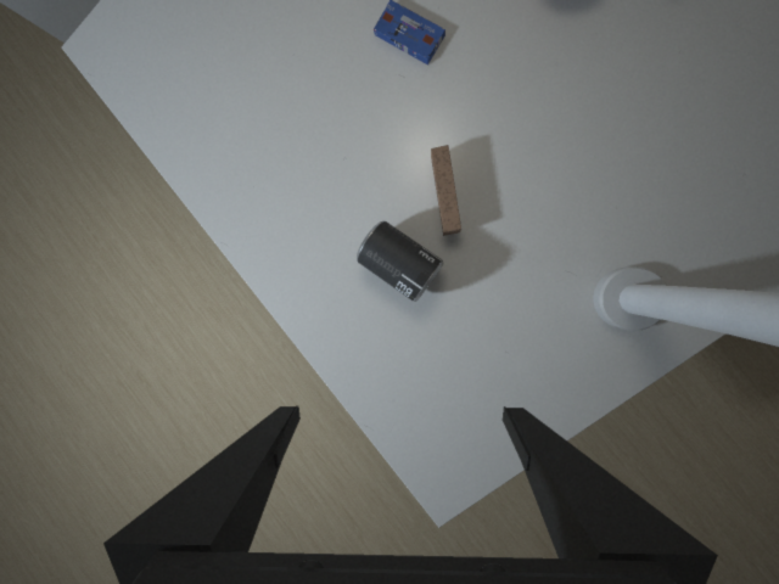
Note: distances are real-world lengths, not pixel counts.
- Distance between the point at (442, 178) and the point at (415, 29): 23.3 centimetres
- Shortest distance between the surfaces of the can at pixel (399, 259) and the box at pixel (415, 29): 25.0 centimetres
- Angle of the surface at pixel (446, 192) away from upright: 90 deg
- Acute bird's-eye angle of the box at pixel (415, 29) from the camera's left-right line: 33 deg
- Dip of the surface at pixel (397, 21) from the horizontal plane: 0 deg
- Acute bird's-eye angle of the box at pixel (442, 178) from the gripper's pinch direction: 81 deg
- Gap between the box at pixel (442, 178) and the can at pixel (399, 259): 3.3 centimetres
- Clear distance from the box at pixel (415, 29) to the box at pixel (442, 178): 14.0 centimetres
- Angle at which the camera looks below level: 81 deg
